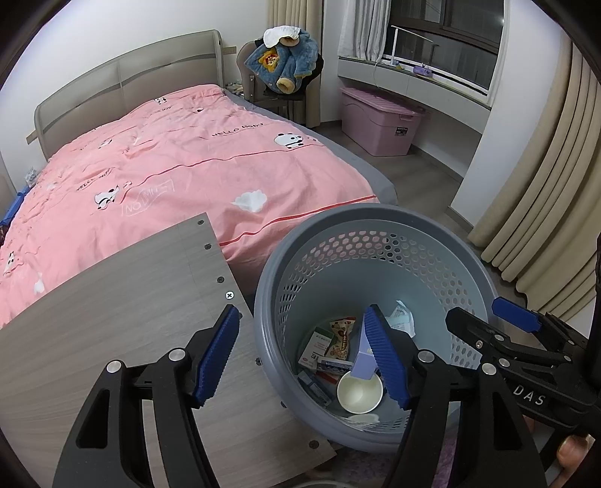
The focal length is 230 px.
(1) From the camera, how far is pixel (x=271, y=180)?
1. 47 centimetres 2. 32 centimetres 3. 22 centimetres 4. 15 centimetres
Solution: 1
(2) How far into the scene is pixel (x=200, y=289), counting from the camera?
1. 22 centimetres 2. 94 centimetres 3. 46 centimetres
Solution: 1
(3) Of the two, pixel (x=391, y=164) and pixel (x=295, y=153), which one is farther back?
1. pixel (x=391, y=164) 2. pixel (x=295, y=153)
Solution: 1
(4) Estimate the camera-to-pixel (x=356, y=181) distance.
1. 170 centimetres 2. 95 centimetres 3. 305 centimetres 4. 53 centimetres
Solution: 4
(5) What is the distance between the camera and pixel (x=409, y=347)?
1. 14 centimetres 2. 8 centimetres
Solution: 2
